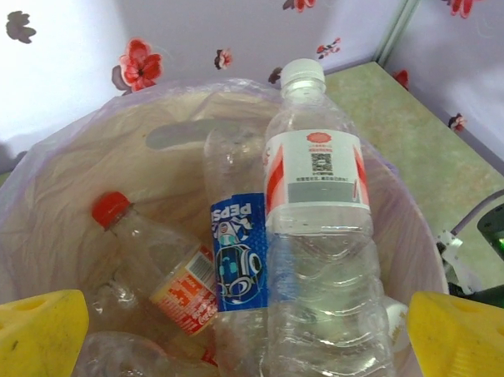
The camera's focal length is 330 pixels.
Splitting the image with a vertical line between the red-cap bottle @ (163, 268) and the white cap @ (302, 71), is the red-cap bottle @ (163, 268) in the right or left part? left
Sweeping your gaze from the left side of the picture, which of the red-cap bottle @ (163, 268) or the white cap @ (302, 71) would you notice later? the white cap
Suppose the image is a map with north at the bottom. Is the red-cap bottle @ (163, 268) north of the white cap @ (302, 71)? yes
